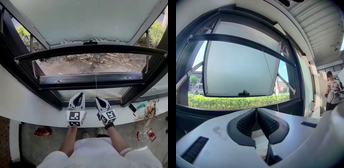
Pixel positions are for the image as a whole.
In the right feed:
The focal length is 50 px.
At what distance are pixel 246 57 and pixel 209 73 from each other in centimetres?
38.2

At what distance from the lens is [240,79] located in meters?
0.470

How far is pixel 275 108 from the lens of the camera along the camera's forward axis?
0.223m

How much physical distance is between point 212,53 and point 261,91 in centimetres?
65.4

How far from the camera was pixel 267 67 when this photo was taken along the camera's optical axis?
1.938 ft

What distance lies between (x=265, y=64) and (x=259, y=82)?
221mm

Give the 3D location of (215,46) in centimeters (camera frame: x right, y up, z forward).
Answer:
(-38.7, 33.9, 28.0)

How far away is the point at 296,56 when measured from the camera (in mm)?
446

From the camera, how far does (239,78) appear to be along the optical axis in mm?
464

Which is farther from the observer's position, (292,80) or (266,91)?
(266,91)

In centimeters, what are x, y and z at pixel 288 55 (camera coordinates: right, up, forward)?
(33.7, 33.7, 50.5)

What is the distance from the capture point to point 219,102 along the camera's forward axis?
2.607 ft

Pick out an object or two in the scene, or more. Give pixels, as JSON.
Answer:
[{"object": "bar", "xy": [244, 40]}]

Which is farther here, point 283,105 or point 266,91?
point 266,91

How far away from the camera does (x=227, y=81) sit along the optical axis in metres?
0.412

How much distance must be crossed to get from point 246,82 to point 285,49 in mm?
629

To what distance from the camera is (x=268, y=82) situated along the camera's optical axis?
0.651m

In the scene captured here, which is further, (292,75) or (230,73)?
(292,75)
